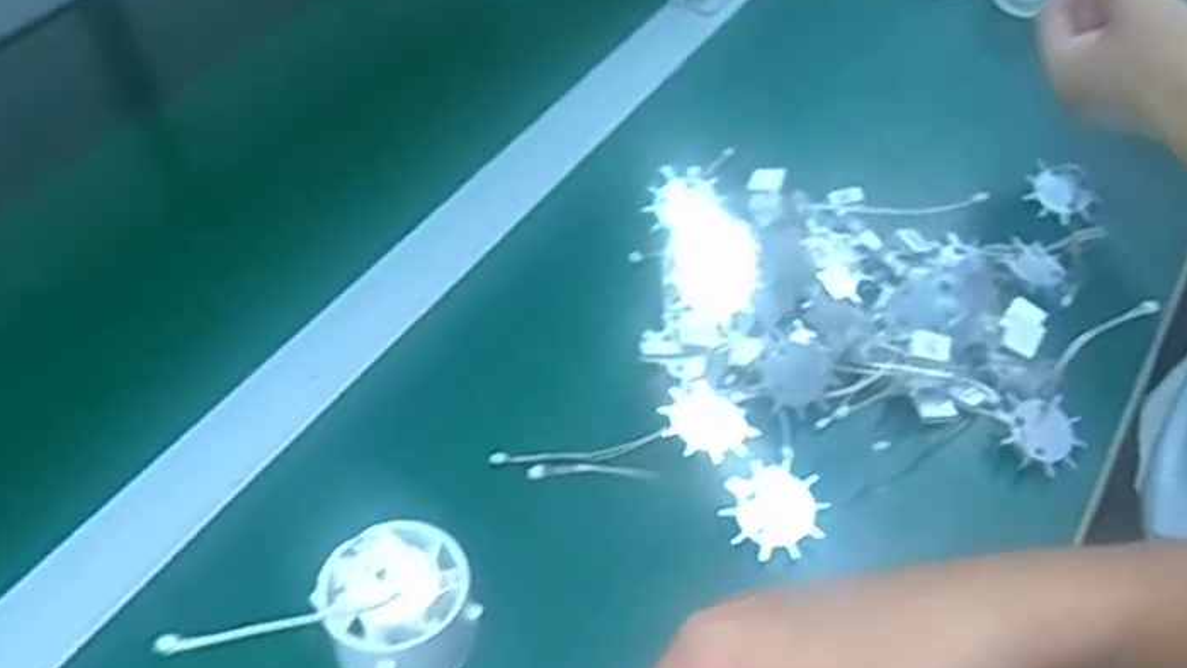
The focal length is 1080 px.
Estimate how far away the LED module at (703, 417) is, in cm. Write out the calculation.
Opposite edges: (667, 392), (747, 452)
Actual size ~ 4.2 cm
Apparent size = sqrt((747 - 667)**2 + (452 - 392)**2) = 100 px
Distance from the camera = focal length * actual size / apparent size = 1080 * 4.2 / 100 = 45.4 cm
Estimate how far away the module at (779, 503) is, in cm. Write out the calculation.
Opposite edges: (766, 462), (766, 562)
Actual size ~ 4.0 cm
Apparent size = 562 - 462 = 100 px
Distance from the camera = focal length * actual size / apparent size = 1080 * 4.0 / 100 = 43.2 cm
